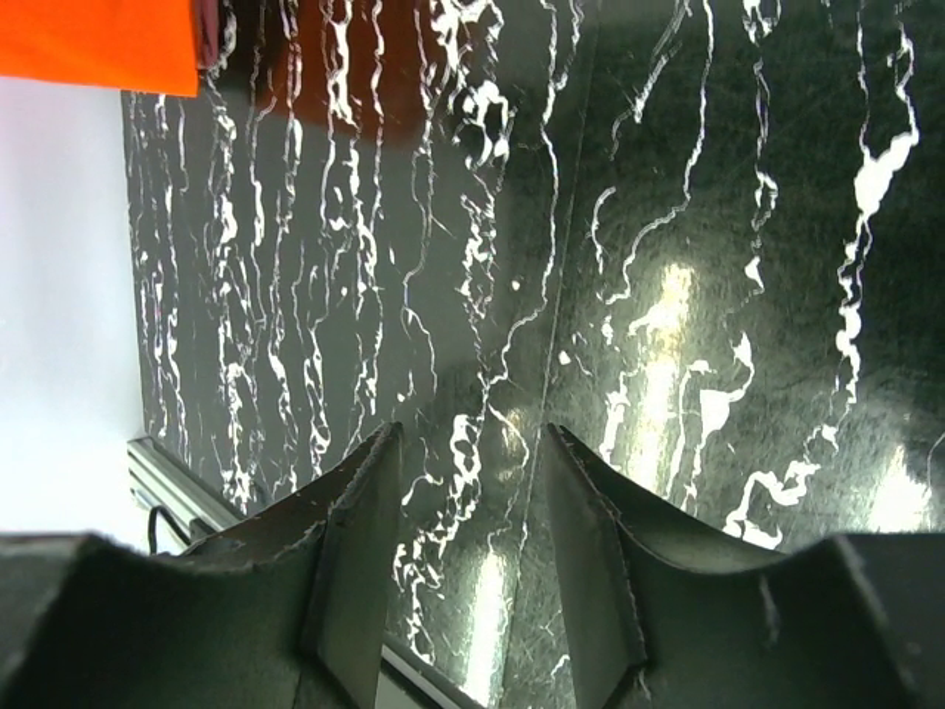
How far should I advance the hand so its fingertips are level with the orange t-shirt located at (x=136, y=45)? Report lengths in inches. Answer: 13.7 in
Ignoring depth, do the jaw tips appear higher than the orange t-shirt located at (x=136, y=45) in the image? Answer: no
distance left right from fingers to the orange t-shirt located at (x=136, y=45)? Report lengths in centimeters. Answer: 23.7 cm to the left
